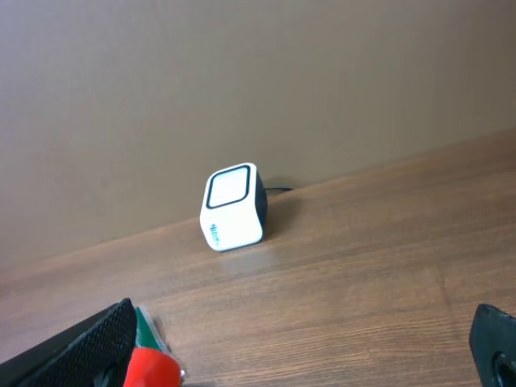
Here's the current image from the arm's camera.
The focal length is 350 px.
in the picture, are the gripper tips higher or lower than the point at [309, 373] higher
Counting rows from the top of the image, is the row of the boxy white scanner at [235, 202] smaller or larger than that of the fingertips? smaller
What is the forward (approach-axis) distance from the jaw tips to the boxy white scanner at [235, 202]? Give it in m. 0.384 meters
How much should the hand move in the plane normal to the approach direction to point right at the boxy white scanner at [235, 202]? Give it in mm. left by 101 millimeters; down by 154 millimeters
